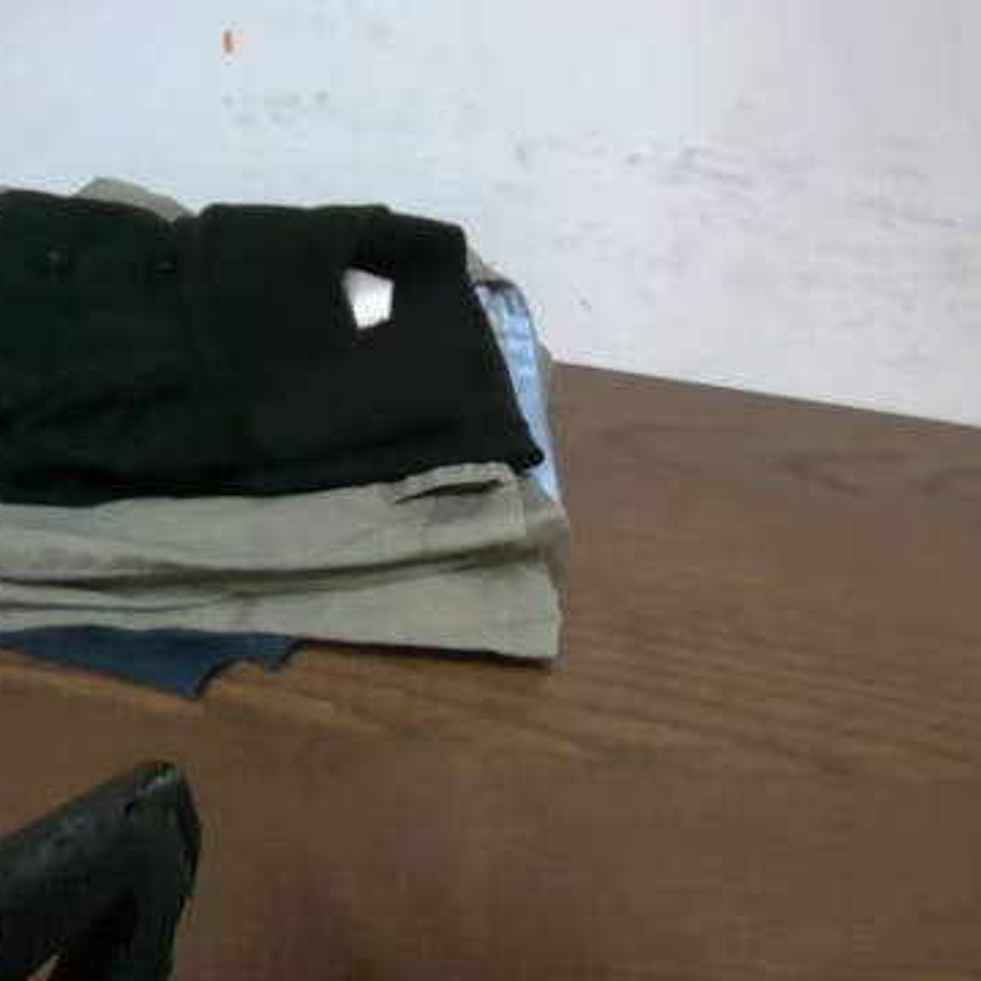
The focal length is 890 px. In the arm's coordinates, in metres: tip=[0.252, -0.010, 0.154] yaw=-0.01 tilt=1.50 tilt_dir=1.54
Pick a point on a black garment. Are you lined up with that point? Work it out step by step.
Black garment: pixel (113, 352)
Spot straight below the gripper: below the image
Gap right in the image ≈ -0.170 m
Gap up in the image ≈ 0.235 m
Image right, in the arm's axes = (cos(yaw), sin(yaw)) = (cos(-0.01), sin(-0.01)) = (1.000, -0.010)
Image up, in the arm's axes = (-sin(yaw), cos(yaw)) = (0.010, 1.000)
Move = gap right × image right + gap up × image up = -0.170 × (1.000, -0.010) + 0.235 × (0.010, 1.000) = (-0.168, 0.237) m
New position = tip + move = (0.252, -0.010) + (-0.168, 0.237) = (0.084, 0.227) m
Length of the move = √((-0.168)² + 0.237²) = 0.291 m
Lined up (within 0.02 m)? 0.291 ≥ 0.02, so no
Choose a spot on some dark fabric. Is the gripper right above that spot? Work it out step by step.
Dark fabric: pixel (167, 658)
Spot straight below the gripper: below the image
Gap right in the image ≈ -0.130 m
Gap up in the image ≈ 0.177 m
Image right, in the arm's axes = (cos(yaw), sin(yaw)) = (cos(-0.01), sin(-0.01)) = (1.000, -0.010)
Image up, in the arm's axes = (-sin(yaw), cos(yaw)) = (0.010, 1.000)
Move = gap right × image right + gap up × image up = -0.130 × (1.000, -0.010) + 0.177 × (0.010, 1.000) = (-0.128, 0.178) m
New position = tip + move = (0.252, -0.010) + (-0.128, 0.178) = (0.124, 0.168) m
Length of the move = √((-0.128)² + 0.178²) = 0.219 m
Lined up (within 0.02 m)? 0.219 ≥ 0.02, so no
